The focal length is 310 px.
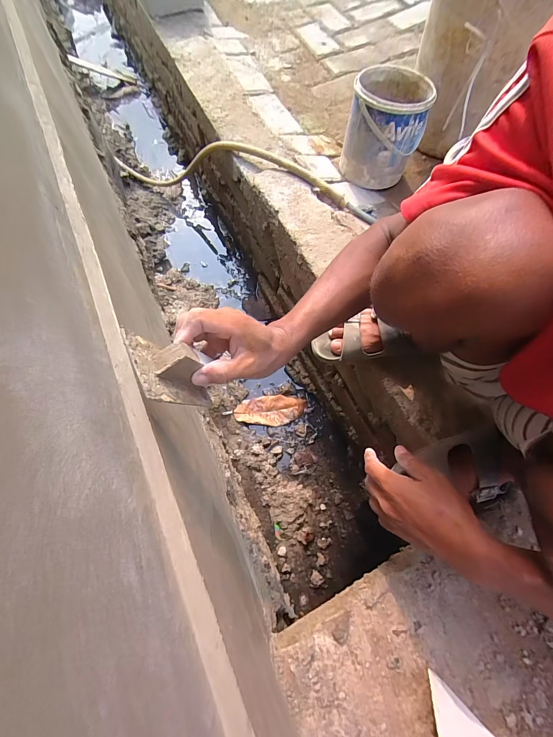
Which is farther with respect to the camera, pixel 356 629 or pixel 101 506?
pixel 356 629

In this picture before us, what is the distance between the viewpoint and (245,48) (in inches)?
39.21

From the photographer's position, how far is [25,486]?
13.8cm

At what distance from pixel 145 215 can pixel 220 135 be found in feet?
1.536

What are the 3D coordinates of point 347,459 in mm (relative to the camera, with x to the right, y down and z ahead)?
(201, 256, 872)

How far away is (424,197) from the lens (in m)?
0.294

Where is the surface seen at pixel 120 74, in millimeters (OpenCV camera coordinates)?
(-718, -1351, 1418)

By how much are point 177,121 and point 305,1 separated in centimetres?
62.5

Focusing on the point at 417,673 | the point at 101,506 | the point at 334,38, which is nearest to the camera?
the point at 101,506

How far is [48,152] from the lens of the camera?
1.301ft

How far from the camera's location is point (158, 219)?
3.843 feet

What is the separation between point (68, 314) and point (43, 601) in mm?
213

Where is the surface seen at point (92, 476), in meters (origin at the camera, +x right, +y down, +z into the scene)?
(-0.114, 0.067, 0.192)

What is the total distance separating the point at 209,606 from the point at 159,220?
125.6 centimetres

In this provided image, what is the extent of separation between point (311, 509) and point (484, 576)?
23.21 inches

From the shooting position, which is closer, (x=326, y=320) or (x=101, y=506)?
(x=101, y=506)

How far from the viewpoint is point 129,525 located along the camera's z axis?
21.0 cm

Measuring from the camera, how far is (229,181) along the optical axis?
36.10 inches

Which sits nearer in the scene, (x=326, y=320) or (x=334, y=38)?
(x=326, y=320)

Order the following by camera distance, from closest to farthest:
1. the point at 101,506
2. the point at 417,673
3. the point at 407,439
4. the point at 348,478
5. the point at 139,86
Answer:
the point at 101,506 < the point at 417,673 < the point at 407,439 < the point at 348,478 < the point at 139,86

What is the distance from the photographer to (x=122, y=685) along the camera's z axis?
0.141 metres

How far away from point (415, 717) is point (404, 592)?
11.1 cm

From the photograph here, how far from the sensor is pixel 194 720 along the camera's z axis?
0.607 feet
